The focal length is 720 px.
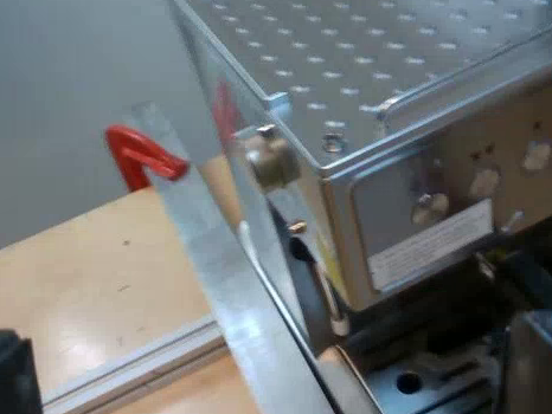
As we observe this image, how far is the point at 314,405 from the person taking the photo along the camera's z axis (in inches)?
21.16

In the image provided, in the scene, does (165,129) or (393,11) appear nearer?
(393,11)

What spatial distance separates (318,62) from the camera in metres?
0.367

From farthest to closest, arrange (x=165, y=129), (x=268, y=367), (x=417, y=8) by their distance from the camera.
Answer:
(x=165, y=129), (x=268, y=367), (x=417, y=8)

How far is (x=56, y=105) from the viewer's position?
117.2 centimetres

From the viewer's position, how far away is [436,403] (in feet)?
1.678

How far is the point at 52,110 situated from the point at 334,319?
0.795 metres

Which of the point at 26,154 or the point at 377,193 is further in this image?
the point at 26,154

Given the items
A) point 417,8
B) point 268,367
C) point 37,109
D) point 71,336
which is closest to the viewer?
point 417,8

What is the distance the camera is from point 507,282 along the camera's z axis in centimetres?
40.6

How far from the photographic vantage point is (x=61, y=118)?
3.904 feet

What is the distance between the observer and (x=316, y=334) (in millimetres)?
556

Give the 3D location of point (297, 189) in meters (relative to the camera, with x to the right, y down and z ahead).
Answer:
(0.011, -0.009, 0.364)

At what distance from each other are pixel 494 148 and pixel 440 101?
0.041 m

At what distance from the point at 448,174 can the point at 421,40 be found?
7.1 centimetres

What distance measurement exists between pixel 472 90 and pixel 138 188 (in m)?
0.586

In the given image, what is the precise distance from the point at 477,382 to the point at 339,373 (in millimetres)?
101

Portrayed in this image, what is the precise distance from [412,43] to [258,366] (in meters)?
0.310

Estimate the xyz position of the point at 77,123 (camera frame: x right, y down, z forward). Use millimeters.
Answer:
(-335, -141, 1207)

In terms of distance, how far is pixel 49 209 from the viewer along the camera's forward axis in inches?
50.17

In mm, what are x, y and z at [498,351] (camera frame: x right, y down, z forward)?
(162, 106, 531)

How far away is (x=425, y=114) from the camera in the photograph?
31.6cm

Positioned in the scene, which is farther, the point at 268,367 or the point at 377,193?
the point at 268,367
